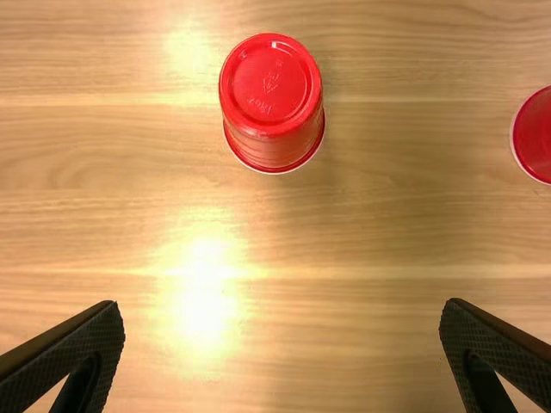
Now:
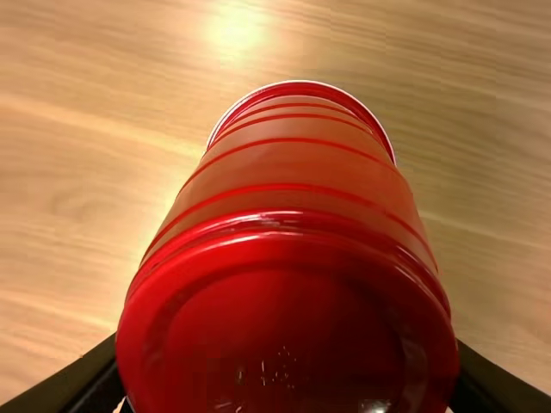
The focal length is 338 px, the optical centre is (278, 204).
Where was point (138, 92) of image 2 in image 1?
[97, 63]
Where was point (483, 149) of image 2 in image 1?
[401, 28]
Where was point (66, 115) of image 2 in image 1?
[43, 99]
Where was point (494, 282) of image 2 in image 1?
[449, 141]
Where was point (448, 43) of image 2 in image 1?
out of view
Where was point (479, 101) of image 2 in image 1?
out of view
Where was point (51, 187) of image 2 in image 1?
[44, 164]
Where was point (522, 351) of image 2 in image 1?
[493, 196]
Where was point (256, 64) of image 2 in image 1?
[188, 11]
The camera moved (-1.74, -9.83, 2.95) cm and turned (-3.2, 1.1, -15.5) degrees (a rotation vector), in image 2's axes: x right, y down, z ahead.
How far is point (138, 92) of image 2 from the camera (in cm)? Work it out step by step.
In image 1: (97, 63)
Lens distortion: small
With the camera's turn undone = (97, 63) rotated by (3.2, -1.1, 15.5) degrees = (132, -7)
Shift in y = -7 - 92 = -99 px
Pixels from centre = -7 - 204 = -211 px
Depth = (focal length × move down - pixels from centre × move ahead) / shift = (338 × (-9.83) - (-211) × 2.95) / (-99) = (-3322.54 - (-622.45)) / (-99) = -2700.09 / (-99) = 27.3 cm
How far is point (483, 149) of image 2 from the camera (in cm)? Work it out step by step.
In image 1: (401, 28)
Lens distortion: small
With the camera's turn undone = (401, 28) rotated by (3.2, -1.1, 15.5) degrees = (443, 45)
Shift in y = 45 - 149 = -104 px
Pixels from centre = 45 - 204 = -159 px
Depth = (focal length × move down - pixels from centre × move ahead) / shift = (338 × (-9.83) - (-159) × 2.95) / (-104) = (-3322.54 - (-469.05)) / (-104) = -2853.49 / (-104) = 27.4 cm
